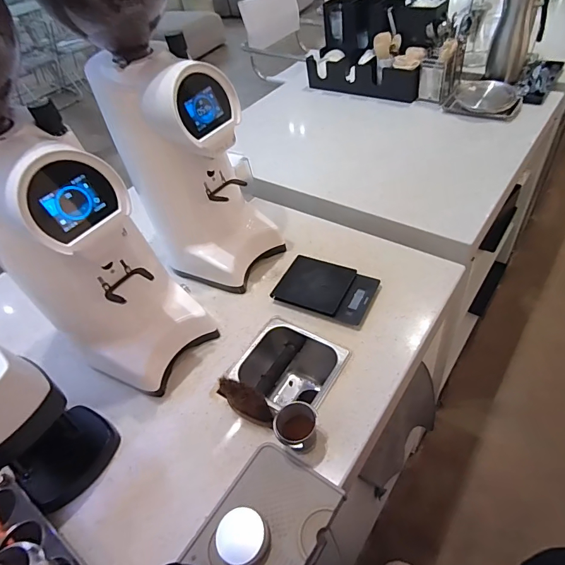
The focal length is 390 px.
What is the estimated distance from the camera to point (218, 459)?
593 mm

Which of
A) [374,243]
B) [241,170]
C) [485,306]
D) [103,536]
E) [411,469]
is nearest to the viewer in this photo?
[103,536]

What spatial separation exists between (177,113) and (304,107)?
2.710ft

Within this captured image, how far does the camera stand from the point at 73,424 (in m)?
0.572

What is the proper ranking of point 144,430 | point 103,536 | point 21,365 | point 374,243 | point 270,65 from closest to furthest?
point 21,365
point 103,536
point 144,430
point 374,243
point 270,65

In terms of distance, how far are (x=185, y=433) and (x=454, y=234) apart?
0.660 meters

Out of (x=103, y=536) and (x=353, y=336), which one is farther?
(x=353, y=336)

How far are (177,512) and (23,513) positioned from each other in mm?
209

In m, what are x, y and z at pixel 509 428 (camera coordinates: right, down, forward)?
(0.756, 0.486, 1.228)

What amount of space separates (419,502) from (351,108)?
49.36 inches

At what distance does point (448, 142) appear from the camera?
1049mm

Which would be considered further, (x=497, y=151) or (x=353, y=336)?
(x=497, y=151)

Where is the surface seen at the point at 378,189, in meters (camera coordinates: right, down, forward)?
(0.246, -0.237, 0.979)

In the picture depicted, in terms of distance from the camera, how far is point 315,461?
1.820 feet

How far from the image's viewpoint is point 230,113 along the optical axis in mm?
637

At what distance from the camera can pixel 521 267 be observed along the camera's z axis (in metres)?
1.573

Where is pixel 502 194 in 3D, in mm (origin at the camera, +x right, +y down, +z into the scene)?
(519, -206, 883)

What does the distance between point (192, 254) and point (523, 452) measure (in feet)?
3.988

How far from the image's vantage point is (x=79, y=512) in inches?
22.25

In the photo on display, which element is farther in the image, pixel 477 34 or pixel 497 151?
pixel 477 34

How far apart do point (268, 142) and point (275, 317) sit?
63.7cm

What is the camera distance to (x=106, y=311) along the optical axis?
0.627 m

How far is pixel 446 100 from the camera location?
113.0 centimetres
